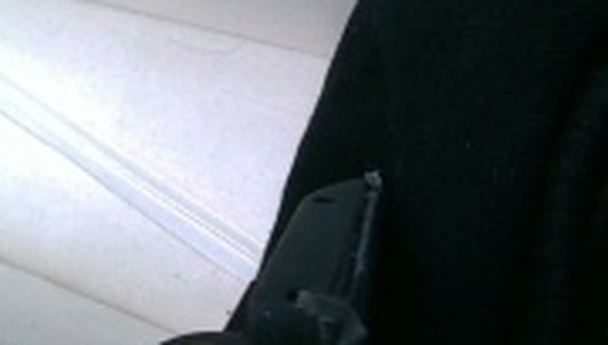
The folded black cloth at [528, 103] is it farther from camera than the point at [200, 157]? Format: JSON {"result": false}
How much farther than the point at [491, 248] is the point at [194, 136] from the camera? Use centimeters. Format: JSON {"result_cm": 17}
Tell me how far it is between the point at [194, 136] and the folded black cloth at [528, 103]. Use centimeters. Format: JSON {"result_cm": 18}
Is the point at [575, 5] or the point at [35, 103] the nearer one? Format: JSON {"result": "point at [575, 5]"}
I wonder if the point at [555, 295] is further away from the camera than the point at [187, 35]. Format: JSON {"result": false}
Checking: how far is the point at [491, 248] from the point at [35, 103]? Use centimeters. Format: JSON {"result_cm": 23}
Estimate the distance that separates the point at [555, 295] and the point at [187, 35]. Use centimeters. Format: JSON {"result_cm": 20}
